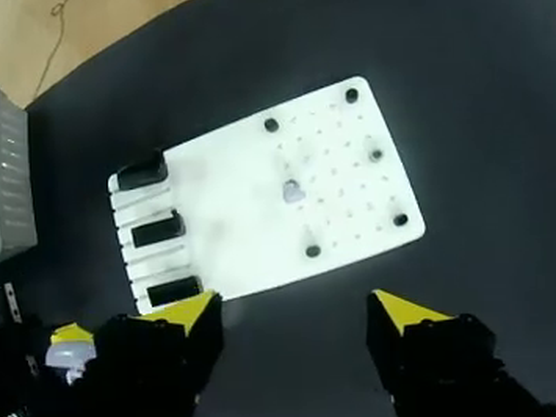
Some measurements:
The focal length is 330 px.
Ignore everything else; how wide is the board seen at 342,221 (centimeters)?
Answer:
about 16.0 cm
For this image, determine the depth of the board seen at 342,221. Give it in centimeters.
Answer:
about 28.7 cm
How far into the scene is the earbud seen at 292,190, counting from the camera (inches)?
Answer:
about 10.6 in
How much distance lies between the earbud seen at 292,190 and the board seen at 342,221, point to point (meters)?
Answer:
about 0.054 m
